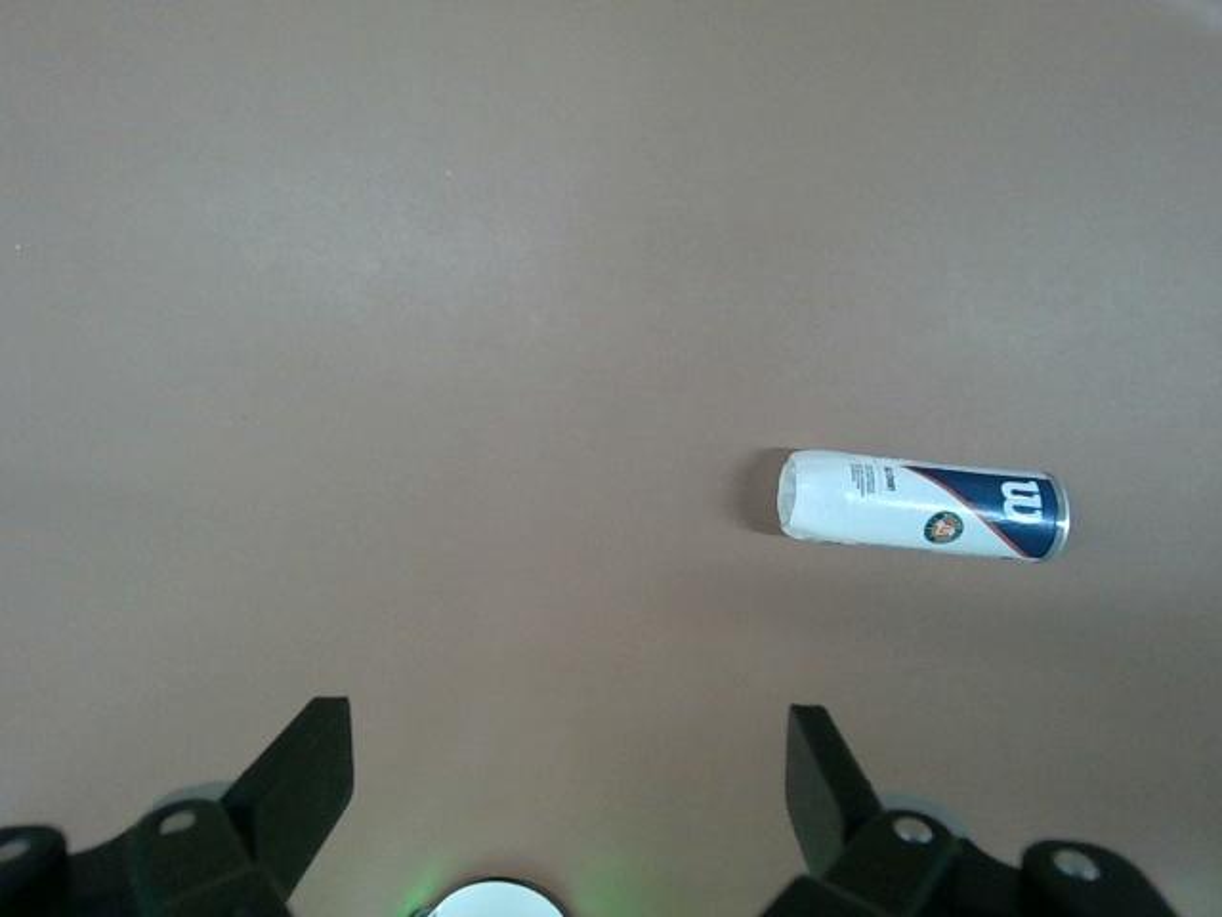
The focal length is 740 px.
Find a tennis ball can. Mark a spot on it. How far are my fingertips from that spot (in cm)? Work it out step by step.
Where the fingertips would meet: pixel (570, 746), depth: about 16.4 cm
Tennis ball can: pixel (923, 505), depth: about 57.3 cm
Forward = object depth - fingertip depth = 57.3 - 16.4 = 40.9 cm
Right of the fingertips: about 24.8 cm
Down from the fingertips: about -3.2 cm
Total distance = sqrt(forward^2 + right^2 + down^2) = sqrt(40.9^2 + 24.8^2 + (-3.2)^2) = 47.9 cm
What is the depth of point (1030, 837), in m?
0.694
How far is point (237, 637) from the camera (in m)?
0.667
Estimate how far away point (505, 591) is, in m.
0.659
